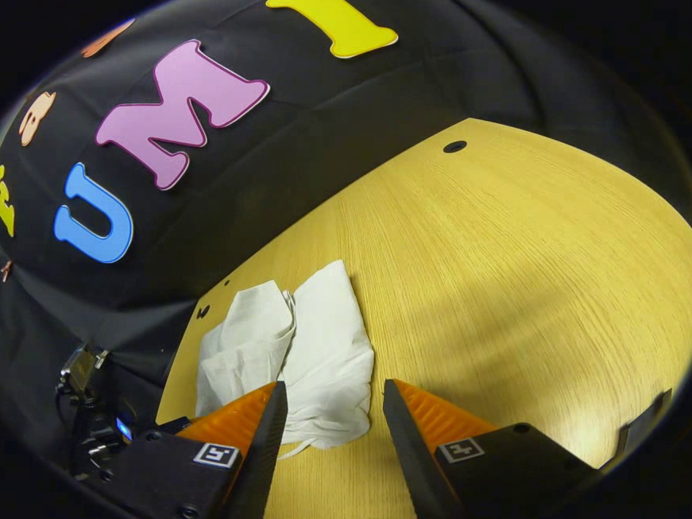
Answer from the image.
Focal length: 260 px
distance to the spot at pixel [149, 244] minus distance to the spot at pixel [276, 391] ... 0.497 m.
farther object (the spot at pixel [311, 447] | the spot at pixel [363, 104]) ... The spot at pixel [363, 104].
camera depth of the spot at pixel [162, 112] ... 0.387 m.
